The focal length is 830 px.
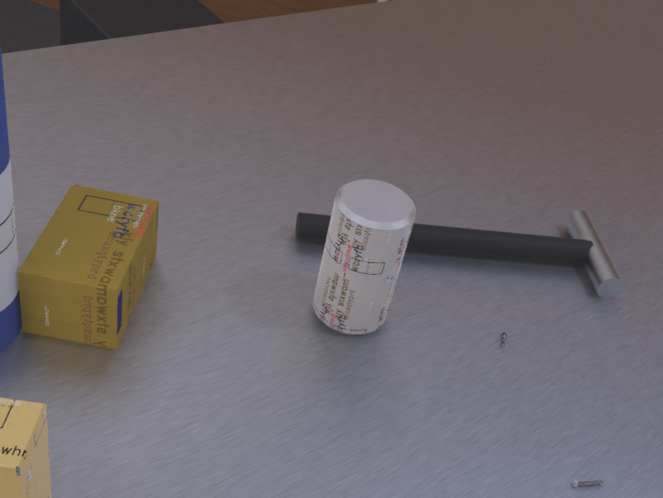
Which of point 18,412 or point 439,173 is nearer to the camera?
point 18,412

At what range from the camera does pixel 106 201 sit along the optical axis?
698 mm

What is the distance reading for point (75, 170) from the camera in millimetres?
831

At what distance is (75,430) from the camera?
592 mm

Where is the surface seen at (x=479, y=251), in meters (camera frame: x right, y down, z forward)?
(0.146, 0.002, 0.823)

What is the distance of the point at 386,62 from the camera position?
1.144m

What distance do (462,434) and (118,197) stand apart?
0.343m

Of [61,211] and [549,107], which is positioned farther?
[549,107]

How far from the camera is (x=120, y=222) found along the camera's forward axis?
679mm

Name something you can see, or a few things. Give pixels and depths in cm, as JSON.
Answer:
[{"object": "hammer", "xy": [505, 245], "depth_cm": 82.3}, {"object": "can", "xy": [362, 256], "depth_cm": 65.8}, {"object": "box", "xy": [89, 266], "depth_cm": 63.2}]

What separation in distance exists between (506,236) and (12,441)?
0.559 m

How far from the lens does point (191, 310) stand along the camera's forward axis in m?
0.705

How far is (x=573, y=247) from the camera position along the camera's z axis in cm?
83.5

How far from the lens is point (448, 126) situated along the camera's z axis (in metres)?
1.033

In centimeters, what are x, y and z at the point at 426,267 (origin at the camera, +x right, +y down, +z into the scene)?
(9.2, 1.8, 80.6)

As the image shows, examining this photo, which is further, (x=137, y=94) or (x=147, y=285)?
(x=137, y=94)

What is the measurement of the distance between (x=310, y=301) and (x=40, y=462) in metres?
0.362

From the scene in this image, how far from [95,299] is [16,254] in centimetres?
6.6
